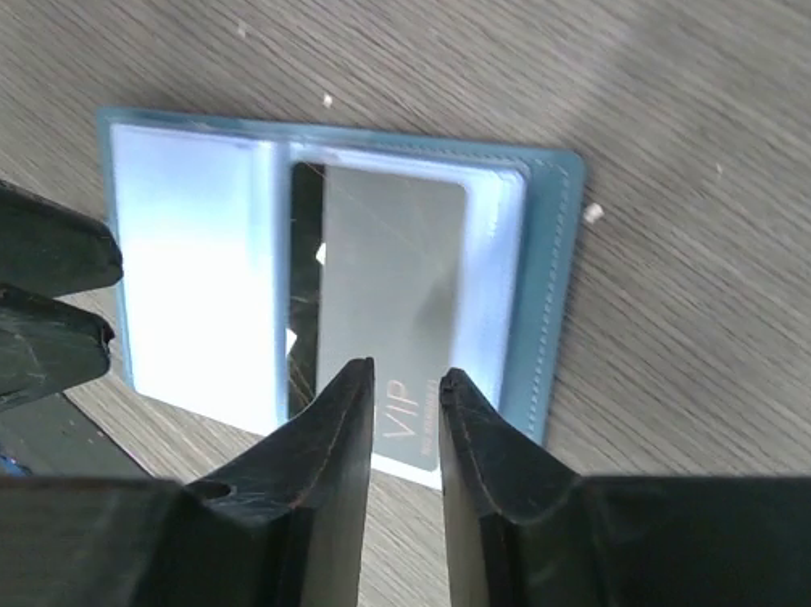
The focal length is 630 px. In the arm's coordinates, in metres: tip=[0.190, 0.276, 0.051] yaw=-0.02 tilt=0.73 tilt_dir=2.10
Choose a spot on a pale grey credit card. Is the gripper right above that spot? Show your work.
Pale grey credit card: at (392, 229)
Where the gripper would land: (448, 342)
Gap right in the image ≈ -0.017 m
Gap up in the image ≈ 0.030 m
Image right, in the arm's axes = (cos(yaw), sin(yaw)) = (cos(-0.02), sin(-0.02)) = (1.000, -0.020)
Image up, in the arm's axes = (-sin(yaw), cos(yaw)) = (0.020, 1.000)
Move = gap right × image right + gap up × image up = -0.017 × (1.000, -0.020) + 0.030 × (0.020, 1.000) = (-0.016, 0.030) m
New position = tip + move = (0.190, 0.276) + (-0.016, 0.030) = (0.174, 0.306) m
Distance to move = √((-0.016)² + 0.030²) = 0.034 m
Lined up (within 0.02 m)? 0.034 ≥ 0.02, so no
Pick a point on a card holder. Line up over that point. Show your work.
Card holder: at (436, 271)
Where the gripper would land: (448, 342)
Gap right in the image ≈ -0.004 m
Gap up in the image ≈ 0.020 m
Image right, in the arm's axes = (cos(yaw), sin(yaw)) = (cos(-0.02), sin(-0.02)) = (1.000, -0.020)
Image up, in the arm's axes = (-sin(yaw), cos(yaw)) = (0.020, 1.000)
Move = gap right × image right + gap up × image up = -0.004 × (1.000, -0.020) + 0.020 × (0.020, 1.000) = (-0.004, 0.020) m
New position = tip + move = (0.190, 0.276) + (-0.004, 0.020) = (0.186, 0.296) m
Distance to move = √((-0.004)² + 0.020²) = 0.02040 m
Lined up before moving (within 0.02 m)? 0.02040 ≥ 0.02, so no
